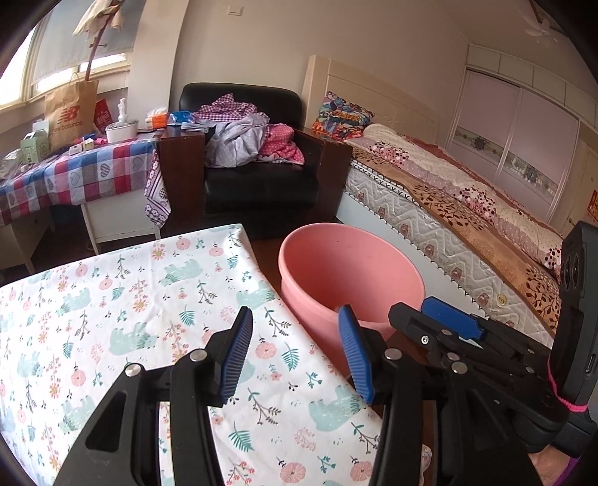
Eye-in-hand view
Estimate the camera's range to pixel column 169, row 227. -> 885 mm
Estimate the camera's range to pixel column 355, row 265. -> 437 mm
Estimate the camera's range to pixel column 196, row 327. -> 239 mm
